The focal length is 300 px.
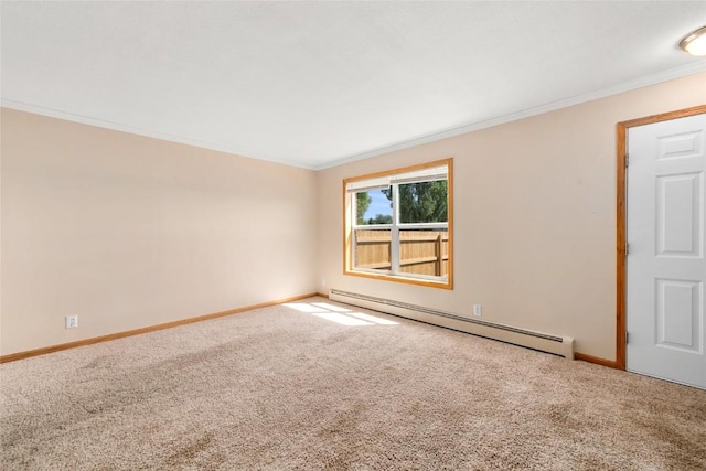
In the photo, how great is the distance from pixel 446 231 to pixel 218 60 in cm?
307

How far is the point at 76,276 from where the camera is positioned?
10.3 feet

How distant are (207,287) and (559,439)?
3.97m

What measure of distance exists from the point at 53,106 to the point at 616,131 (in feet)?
16.7

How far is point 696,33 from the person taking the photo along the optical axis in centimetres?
184

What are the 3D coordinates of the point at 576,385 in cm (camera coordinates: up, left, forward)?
(-113, -168, 228)

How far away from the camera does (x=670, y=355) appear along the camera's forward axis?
92.4 inches

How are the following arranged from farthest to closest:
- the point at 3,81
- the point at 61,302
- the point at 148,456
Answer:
the point at 61,302, the point at 3,81, the point at 148,456

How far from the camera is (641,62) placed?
219 centimetres

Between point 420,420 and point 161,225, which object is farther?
point 161,225

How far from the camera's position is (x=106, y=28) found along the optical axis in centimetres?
176

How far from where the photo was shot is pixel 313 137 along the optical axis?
12.5 feet

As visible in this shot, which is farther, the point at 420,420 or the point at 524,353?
the point at 524,353

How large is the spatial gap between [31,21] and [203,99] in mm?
1135

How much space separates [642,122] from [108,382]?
4.75 meters

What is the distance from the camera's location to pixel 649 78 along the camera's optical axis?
239 centimetres

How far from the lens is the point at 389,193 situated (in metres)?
4.58

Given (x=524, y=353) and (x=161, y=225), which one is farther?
(x=161, y=225)

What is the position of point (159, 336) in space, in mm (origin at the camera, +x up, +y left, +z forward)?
(-1143, 2181, 3418)

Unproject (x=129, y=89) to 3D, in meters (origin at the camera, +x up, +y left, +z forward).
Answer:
(1.22, 1.87, 2.54)

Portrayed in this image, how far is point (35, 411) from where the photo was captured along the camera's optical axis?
1.99 m

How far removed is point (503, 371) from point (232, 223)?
3738 mm

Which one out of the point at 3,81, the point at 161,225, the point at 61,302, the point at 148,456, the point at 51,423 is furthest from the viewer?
the point at 161,225
